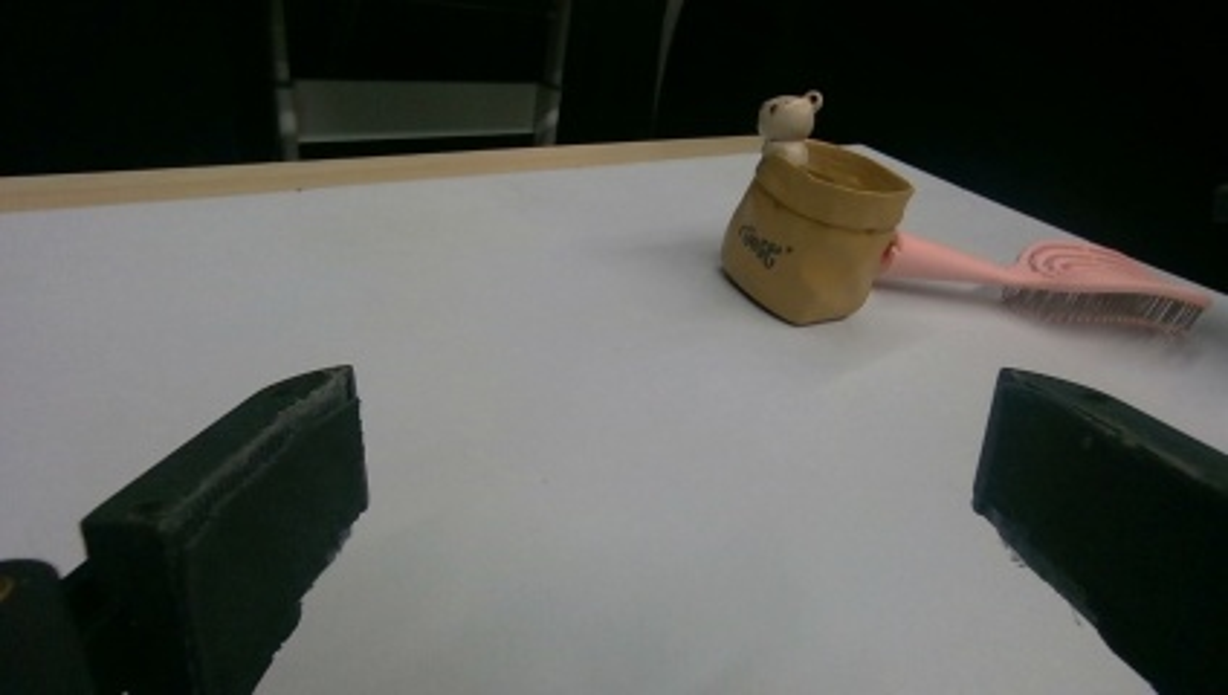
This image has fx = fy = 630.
Question: What's the depth to the pink vented hairbrush at pixel column 1073, row 282?
Answer: 390mm

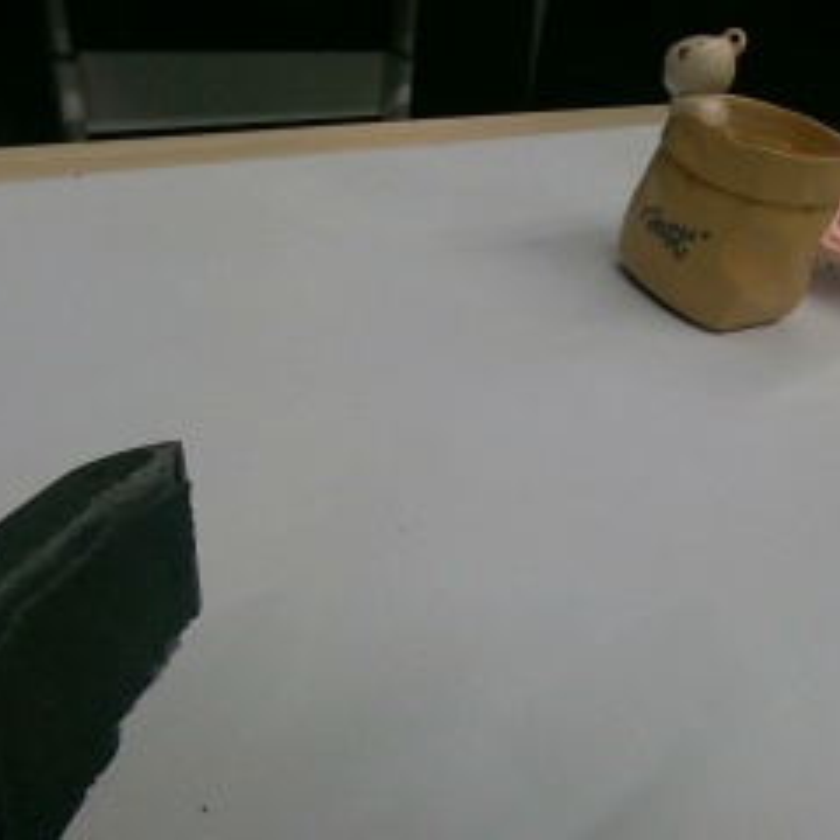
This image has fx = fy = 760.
Question: What's the depth to the small tan pouch at pixel column 747, row 183?
Answer: 285mm

